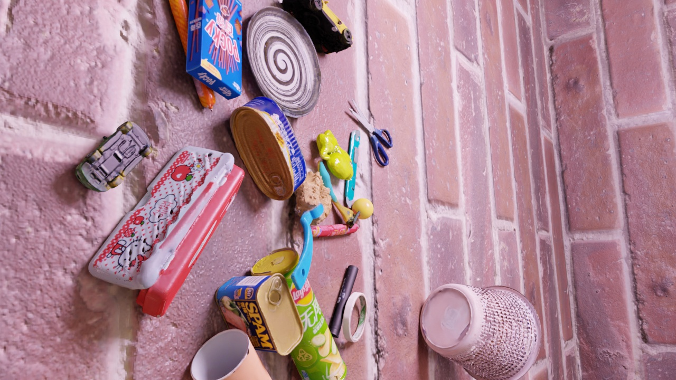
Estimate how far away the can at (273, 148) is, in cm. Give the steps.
Edge pixels: (246, 103), (289, 197)
True size across the line of sight: about 14.9 cm
Apparent size = sqrt((289 - 246)^2 + (197 - 103)^2) = 103 px
Focal length: about 480 px
Depth = focal length * true size / apparent size = 480 * 14.9 / 103 = 69.4 cm
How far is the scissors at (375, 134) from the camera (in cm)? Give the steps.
Edge pixels: (349, 101), (388, 163)
True size across the line of sight: about 15.2 cm
Apparent size = sqrt((388 - 349)^2 + (163 - 101)^2) = 73 px
Depth = focal length * true size / apparent size = 480 * 15.2 / 73 = 99.9 cm
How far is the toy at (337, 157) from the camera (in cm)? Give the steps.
Edge pixels: (320, 133), (349, 179)
True size across the line of sight: about 9.7 cm
Apparent size = sqrt((349 - 320)^2 + (179 - 133)^2) = 54 px
Depth = focal length * true size / apparent size = 480 * 9.7 / 54 = 86.2 cm
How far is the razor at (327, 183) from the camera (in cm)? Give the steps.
Edge pixels: (318, 164), (355, 222)
True size across the line of sight: about 12.1 cm
Apparent size = sqrt((355 - 318)^2 + (222 - 164)^2) = 69 px
Depth = focal length * true size / apparent size = 480 * 12.1 / 69 = 84.2 cm
